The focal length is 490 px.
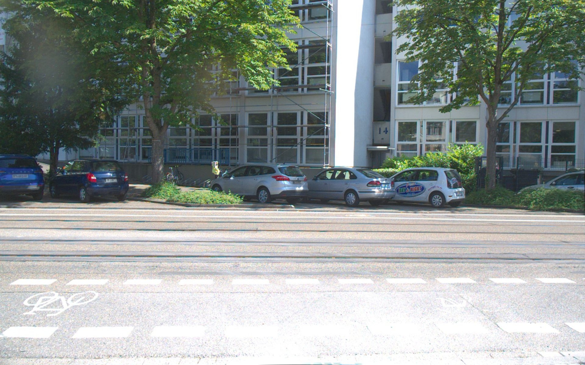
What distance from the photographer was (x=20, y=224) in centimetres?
1154

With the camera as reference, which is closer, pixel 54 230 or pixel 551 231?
pixel 54 230

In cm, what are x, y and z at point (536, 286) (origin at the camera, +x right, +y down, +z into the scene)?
(316, 134, 649)

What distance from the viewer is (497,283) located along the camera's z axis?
659 cm

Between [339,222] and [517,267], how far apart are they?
224 inches

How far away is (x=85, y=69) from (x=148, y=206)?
6.88 meters

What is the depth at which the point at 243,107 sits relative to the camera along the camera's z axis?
28.2 metres

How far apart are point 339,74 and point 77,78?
13004 mm

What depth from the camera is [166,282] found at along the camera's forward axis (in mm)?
6463

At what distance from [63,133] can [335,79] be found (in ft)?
44.5

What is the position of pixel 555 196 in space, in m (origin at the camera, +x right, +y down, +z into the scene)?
(9.49, 0.61, 18.10)

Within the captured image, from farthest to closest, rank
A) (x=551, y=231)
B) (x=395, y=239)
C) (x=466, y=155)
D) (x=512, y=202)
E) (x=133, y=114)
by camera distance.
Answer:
(x=133, y=114) → (x=466, y=155) → (x=512, y=202) → (x=551, y=231) → (x=395, y=239)

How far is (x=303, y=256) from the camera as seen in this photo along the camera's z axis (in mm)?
8182

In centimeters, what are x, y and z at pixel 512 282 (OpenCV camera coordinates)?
(287, 132, 657)

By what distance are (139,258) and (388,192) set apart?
11803mm

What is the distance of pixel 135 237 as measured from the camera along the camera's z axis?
9753 mm

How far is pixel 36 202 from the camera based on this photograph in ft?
57.6

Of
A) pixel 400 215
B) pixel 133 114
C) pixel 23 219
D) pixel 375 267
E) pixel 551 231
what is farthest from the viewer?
pixel 133 114

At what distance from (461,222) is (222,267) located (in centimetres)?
816

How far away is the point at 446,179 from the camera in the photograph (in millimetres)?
18193

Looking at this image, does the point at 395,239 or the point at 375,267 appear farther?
the point at 395,239

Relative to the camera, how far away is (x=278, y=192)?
17693mm
